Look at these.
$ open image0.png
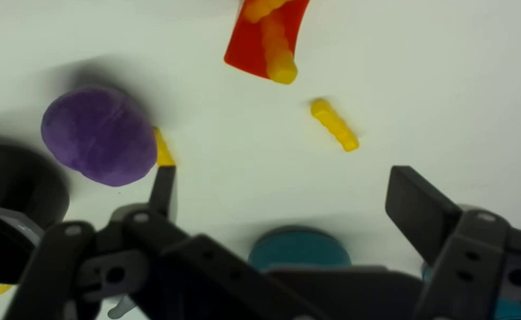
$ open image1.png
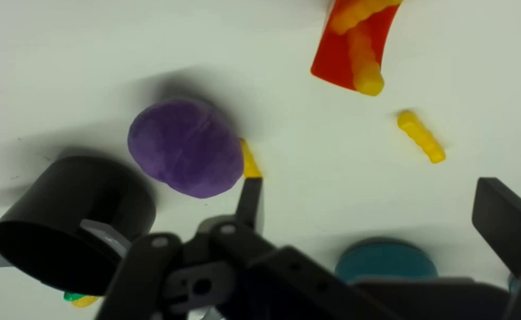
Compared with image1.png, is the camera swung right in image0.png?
Yes
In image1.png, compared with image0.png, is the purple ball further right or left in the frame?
Right
